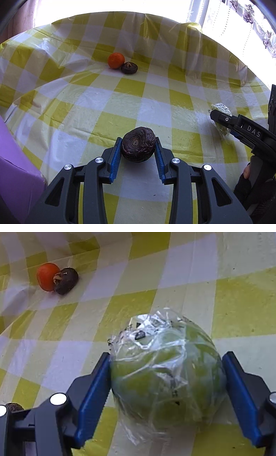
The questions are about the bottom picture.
### What's the camera depth reading for the wrapped green fruit at 165,381?
about 9.2 cm

### If you stretched a string from the point at 95,285 straight to the wrapped green fruit at 165,381, how long would it be?
about 20.2 cm

### From the camera, how far is the point at 220,396?
about 10.2 cm

### What's the camera-distance offset of the point at 184,340 beyond the point at 79,437?
about 2.5 cm

### From the camera's point of view, is the point at 95,285 or the point at 145,332 farther away?
the point at 95,285

### How long would a straight line from the point at 79,437 to the point at 263,335 be?
about 11.6 cm

### Roughly how far is the point at 184,340 from the point at 220,396 in the actual scene?
about 3.5 cm

### I'd like to know the distance between the point at 229,442 and the point at 145,332.
about 7.5 cm

